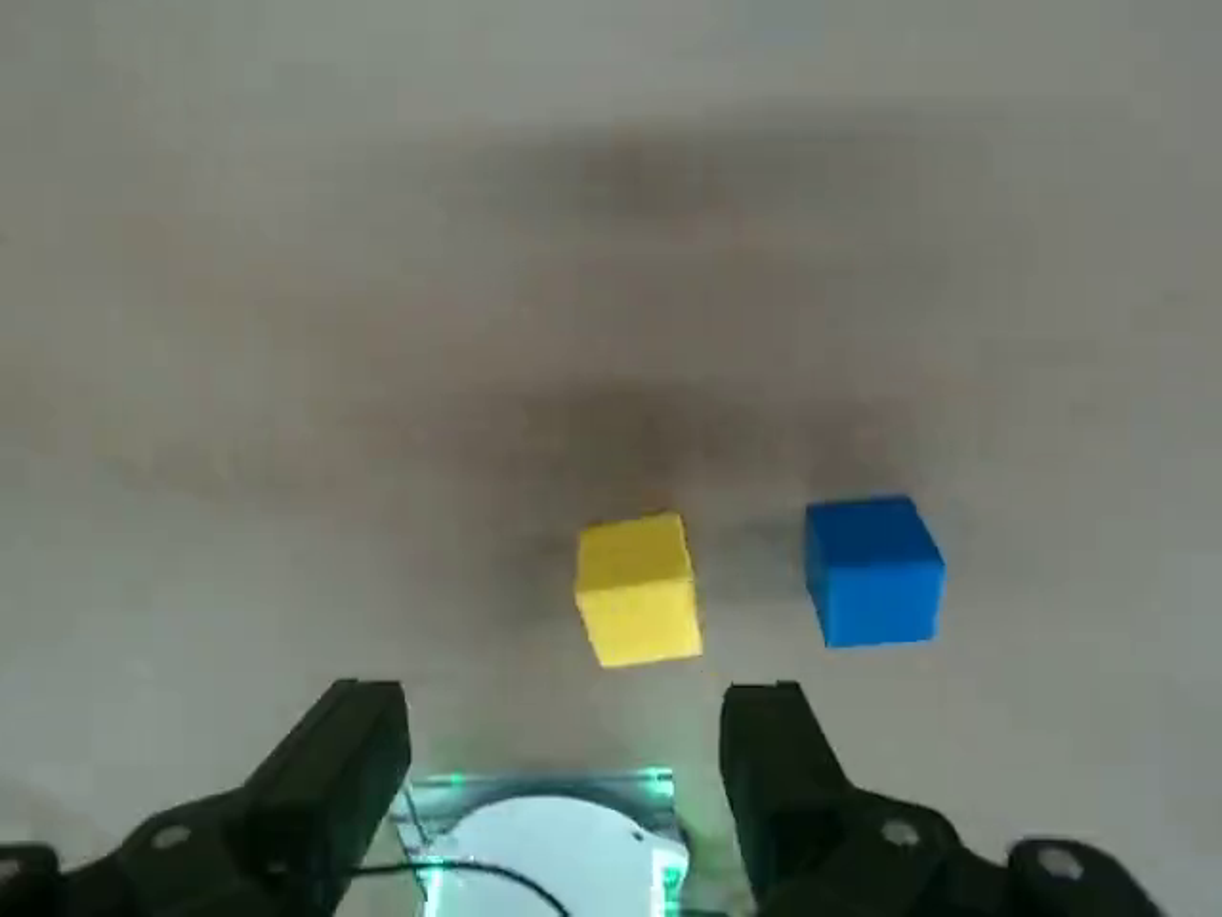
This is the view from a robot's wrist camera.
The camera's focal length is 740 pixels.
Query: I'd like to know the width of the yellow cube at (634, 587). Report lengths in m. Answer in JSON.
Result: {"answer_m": 0.054}
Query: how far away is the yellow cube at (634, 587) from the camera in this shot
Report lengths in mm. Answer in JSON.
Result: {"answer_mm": 325}
